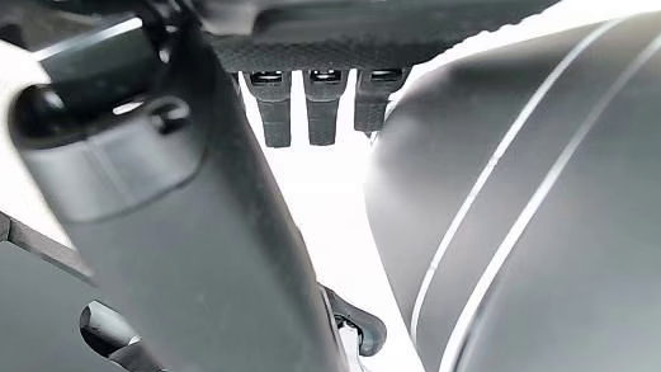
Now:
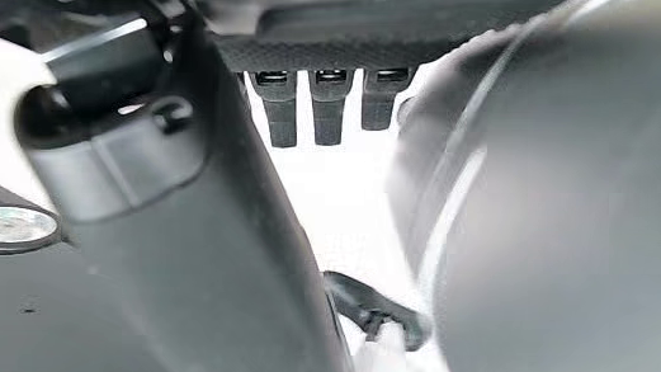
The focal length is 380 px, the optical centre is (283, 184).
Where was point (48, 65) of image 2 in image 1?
on the gripper
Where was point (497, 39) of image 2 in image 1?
hidden
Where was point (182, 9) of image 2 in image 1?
on the gripper
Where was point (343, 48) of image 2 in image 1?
on the gripper
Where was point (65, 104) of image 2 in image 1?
on the gripper
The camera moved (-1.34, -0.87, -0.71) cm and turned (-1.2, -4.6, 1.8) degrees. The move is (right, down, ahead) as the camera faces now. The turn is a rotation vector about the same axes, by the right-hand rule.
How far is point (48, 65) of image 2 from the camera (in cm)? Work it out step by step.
Same point in image 1: it moves with the camera, so can't triangulate
Depth ≈ 5.3 cm
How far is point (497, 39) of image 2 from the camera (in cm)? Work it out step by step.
Same point in image 1: hidden, so can't triangulate
Depth ≈ 10.3 cm
